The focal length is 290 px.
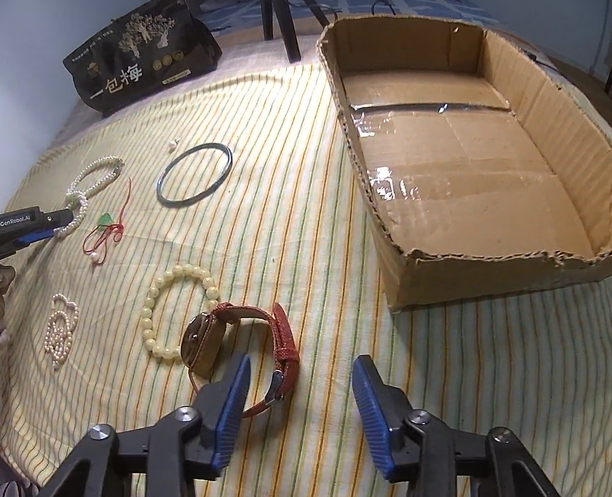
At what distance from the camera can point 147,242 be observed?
0.203 meters

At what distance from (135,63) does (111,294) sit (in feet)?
1.212

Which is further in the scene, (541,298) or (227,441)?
(541,298)

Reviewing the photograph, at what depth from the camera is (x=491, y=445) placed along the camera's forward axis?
56 mm

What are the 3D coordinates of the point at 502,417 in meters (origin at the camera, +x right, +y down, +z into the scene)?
(0.099, 0.080, 0.103)

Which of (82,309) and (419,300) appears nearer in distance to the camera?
(419,300)

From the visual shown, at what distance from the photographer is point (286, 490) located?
107 millimetres

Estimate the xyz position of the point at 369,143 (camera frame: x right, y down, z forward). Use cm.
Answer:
(4.6, -7.7, 20.1)

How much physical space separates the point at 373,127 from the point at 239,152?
0.361ft

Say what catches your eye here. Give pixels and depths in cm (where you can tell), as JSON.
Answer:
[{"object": "cream bead bracelet", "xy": [176, 314]}, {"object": "open cardboard box", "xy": [486, 161], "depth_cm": 17.6}, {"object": "small pearl strand", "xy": [62, 330]}, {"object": "red-strap watch", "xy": [243, 333], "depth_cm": 15.5}]

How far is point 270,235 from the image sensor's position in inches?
7.16

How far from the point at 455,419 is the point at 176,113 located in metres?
0.382

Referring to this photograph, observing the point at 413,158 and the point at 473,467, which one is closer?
the point at 473,467

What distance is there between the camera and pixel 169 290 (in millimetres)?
178

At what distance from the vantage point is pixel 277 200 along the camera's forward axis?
0.638 feet

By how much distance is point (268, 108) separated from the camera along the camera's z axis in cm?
25.9

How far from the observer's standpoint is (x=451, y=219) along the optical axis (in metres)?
0.156
